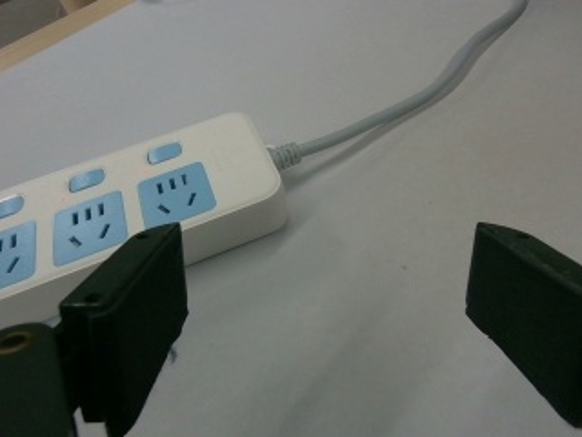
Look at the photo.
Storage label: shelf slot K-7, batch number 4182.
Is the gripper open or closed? The gripper is open.
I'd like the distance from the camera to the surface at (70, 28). I'd estimate 41.1 centimetres.
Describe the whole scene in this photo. A white power strip with light blue socket panels and switches lies on a pale, plain surface, with a grey cord running from its end toward the top of the photo. Two dark gripper fingers reach in from the left and right edges.
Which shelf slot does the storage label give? The label gives shelf slot K-7.
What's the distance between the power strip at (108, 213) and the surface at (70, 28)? Roughly 33.1 centimetres in a straight line.
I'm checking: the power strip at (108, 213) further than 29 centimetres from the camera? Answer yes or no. no
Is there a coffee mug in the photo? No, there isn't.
